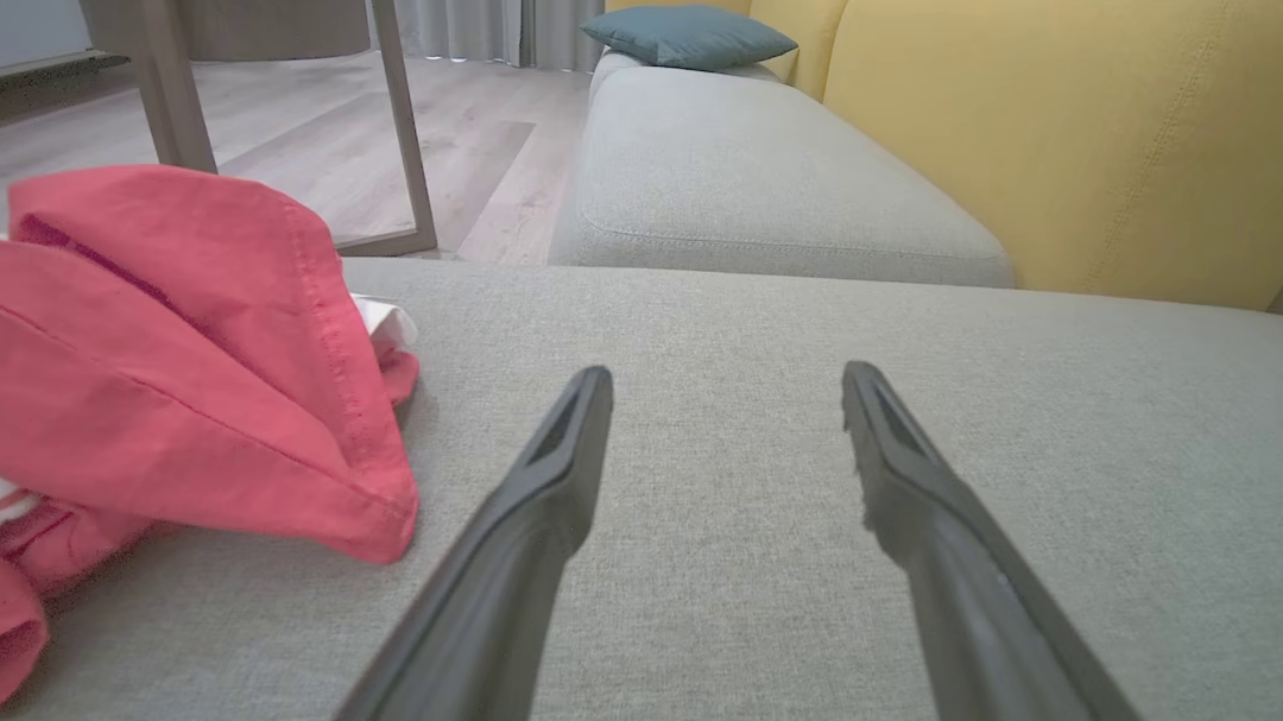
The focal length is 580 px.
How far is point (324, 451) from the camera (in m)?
0.205
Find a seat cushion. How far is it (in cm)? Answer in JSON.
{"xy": [731, 183], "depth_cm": 71.2}
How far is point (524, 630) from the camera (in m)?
0.067
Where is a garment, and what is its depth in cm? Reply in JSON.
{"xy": [182, 381], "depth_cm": 18.9}
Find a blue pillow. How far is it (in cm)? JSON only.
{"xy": [678, 37], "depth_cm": 157.3}
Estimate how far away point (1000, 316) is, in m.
0.450
